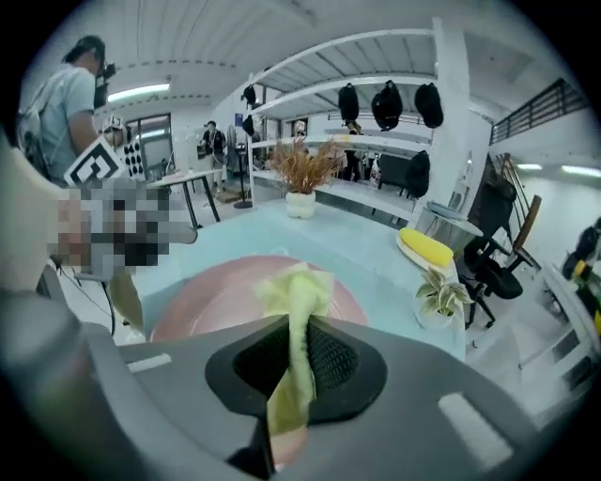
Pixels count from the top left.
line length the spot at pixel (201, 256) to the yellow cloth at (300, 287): 28.1 cm
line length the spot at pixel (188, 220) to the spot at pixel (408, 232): 275.7 cm
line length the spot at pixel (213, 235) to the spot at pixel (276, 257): 23.5 cm
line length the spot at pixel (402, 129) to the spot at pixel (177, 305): 571.3 cm
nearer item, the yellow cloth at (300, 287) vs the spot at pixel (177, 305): the yellow cloth at (300, 287)
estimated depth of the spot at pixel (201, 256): 27.9 cm
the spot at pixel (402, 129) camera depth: 308.1 cm
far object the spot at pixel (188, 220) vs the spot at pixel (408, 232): the spot at pixel (188, 220)
